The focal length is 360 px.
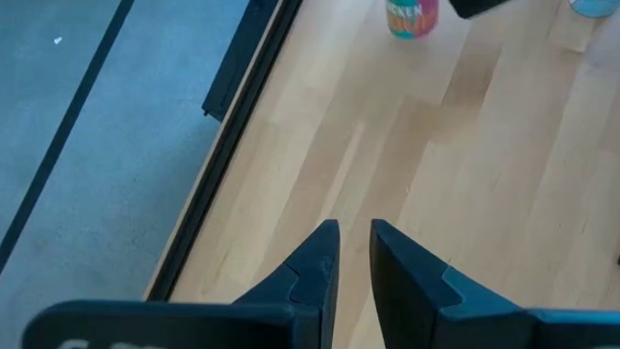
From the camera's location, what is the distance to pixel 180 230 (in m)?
0.482

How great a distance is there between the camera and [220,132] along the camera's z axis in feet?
1.633

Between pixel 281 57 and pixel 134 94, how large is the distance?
1249 mm

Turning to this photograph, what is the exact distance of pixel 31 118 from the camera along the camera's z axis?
1620mm

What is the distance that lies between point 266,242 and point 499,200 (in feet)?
0.967

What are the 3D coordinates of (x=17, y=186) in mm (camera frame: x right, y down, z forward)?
(-1270, 52, 1565)

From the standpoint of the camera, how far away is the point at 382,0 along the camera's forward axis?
0.503m

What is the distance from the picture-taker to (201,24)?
152.6 cm

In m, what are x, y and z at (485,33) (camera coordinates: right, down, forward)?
(0.233, -0.187, 0.463)

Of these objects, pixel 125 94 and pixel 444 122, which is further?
pixel 125 94

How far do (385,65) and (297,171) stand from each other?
0.187 meters

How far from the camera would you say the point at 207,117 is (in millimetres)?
1431

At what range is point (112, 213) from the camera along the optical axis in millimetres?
1445

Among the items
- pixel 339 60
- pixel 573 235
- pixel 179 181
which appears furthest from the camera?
pixel 179 181

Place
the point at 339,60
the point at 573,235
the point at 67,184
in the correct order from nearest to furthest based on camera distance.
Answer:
the point at 573,235 → the point at 339,60 → the point at 67,184

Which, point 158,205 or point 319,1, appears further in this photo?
point 158,205

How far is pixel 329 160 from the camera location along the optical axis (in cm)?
47.3

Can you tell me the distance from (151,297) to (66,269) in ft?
4.098

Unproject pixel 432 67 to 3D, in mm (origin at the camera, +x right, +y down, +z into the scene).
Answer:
(164, -142, 468)

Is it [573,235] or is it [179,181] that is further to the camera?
[179,181]

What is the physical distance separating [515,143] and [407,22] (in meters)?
0.198

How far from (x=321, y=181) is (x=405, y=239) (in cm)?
38.0

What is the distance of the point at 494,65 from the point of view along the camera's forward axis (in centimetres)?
45.2
